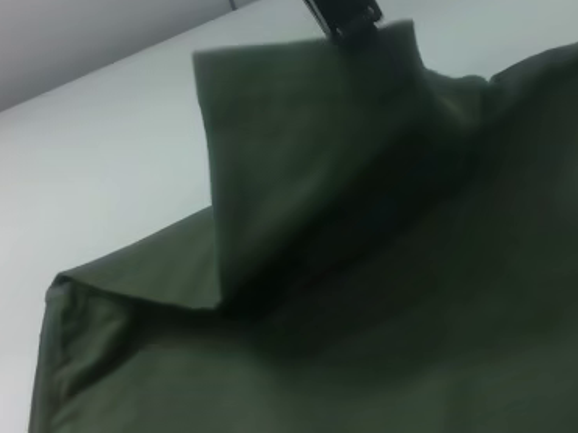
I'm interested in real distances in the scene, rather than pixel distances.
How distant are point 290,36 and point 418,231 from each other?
1.012ft

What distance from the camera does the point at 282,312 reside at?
0.430 meters

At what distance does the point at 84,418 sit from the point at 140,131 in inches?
11.06

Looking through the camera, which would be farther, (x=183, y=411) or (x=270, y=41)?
(x=270, y=41)

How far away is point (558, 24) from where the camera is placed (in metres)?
0.595

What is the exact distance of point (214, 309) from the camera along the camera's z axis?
445 mm

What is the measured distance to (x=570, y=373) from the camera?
346 mm

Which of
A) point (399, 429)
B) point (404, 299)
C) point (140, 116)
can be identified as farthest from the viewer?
point (140, 116)

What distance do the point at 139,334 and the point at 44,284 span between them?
0.099 meters

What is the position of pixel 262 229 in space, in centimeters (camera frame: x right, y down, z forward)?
(-1.2, 0.6, 43.0)

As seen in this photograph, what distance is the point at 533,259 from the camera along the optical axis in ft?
1.329

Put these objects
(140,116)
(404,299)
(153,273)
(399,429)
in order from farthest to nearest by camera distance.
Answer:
(140,116) → (153,273) → (404,299) → (399,429)

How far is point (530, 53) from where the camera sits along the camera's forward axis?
0.571 metres

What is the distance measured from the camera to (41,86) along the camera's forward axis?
2.609 ft

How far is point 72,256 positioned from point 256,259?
0.147m

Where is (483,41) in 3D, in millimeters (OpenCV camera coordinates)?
(126, -114, 606)

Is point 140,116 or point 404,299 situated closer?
point 404,299

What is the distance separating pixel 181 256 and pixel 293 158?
3.84 inches

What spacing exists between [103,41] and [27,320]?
0.361 metres

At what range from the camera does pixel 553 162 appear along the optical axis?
1.515 ft

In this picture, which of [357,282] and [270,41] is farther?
[270,41]

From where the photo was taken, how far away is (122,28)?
79.9 centimetres

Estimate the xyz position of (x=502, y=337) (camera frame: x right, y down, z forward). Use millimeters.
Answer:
(85, 48, 372)
